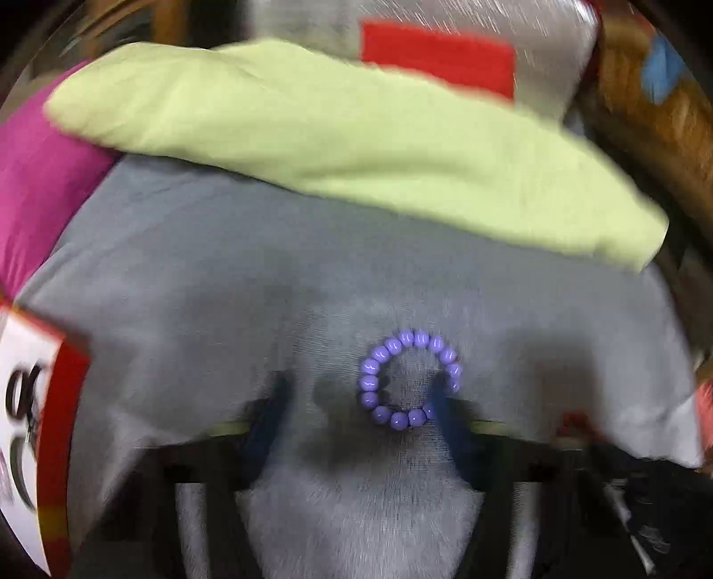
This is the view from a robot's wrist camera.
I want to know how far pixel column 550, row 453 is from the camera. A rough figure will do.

2 inches

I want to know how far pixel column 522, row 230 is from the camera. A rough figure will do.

9 inches

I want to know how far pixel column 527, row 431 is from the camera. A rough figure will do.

5 inches

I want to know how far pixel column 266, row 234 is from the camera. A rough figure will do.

8 inches

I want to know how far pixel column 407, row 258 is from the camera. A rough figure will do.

8 inches

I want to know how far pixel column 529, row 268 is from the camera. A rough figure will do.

8 inches

